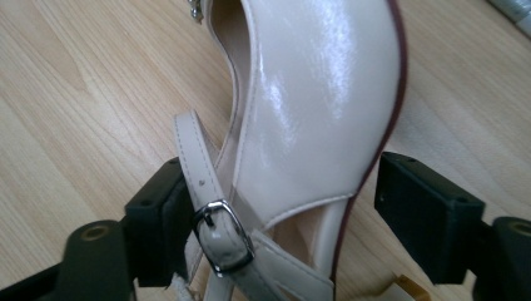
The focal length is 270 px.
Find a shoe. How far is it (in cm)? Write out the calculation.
Pixel: (316, 52)
Opposite edges: (178, 148), (379, 150)
Apparent span = √((379 - 178)² + (150 - 148)²) = 201 px
Real span ≈ 5.7 cm
Depth = focal length × real span / apparent span = 270 × 5.7 / 201 = 7.7 cm
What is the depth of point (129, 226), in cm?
6.3
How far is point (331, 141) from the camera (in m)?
0.073
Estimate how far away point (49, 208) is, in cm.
14.7
